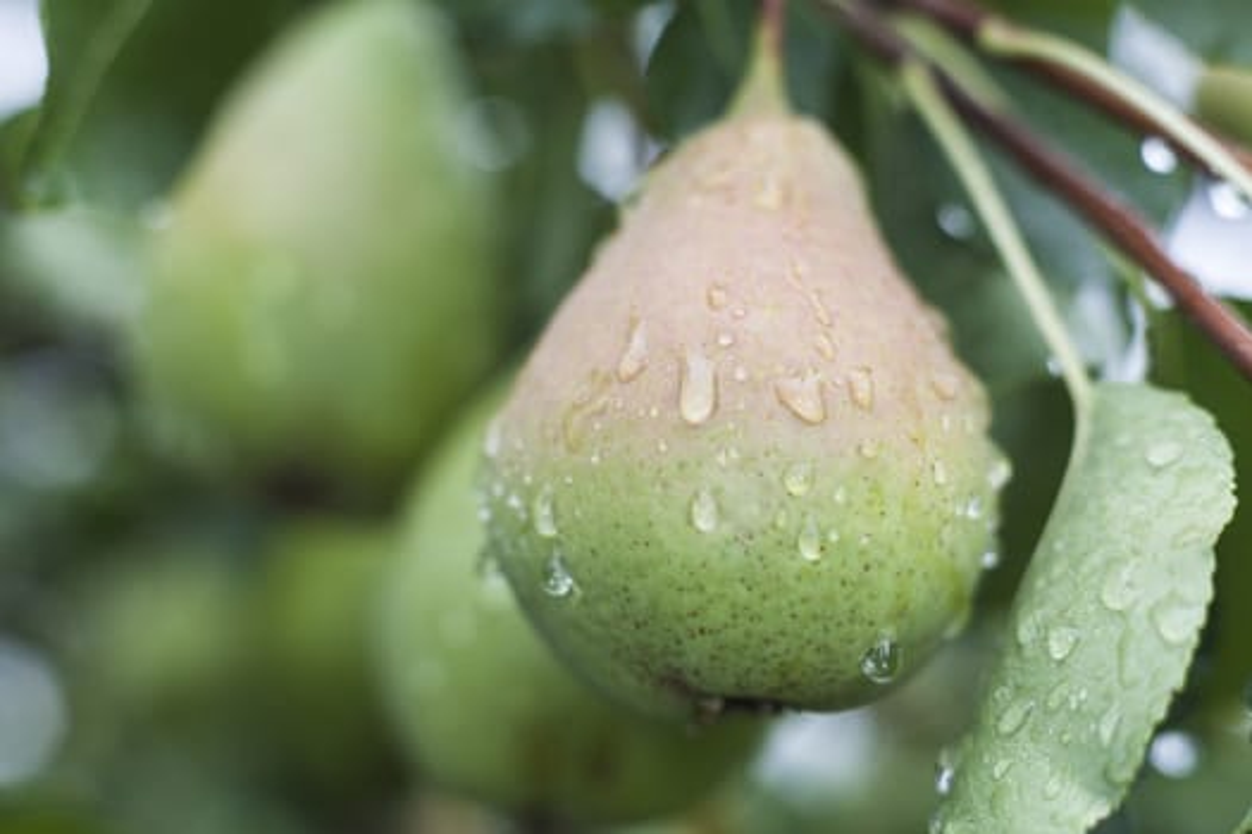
Prompt: What depth would a depth sensor at the camera report for the wet pear at (745, 442) (inches)? Round it.
Response: 13

Prompt: Find which of the spot at pixel (845, 463) and the spot at pixel (990, 334) lies farther from the camera.
Response: spot at pixel (990, 334)

Prompt: Tell me how far into the scene the raindrop at (697, 389) sits, measured from the camera. (in inches) Round it.
Response: 13

Prompt: Could you estimate how far the spot at pixel (623, 380) is from the camera (inches)? Round it.
Response: 13

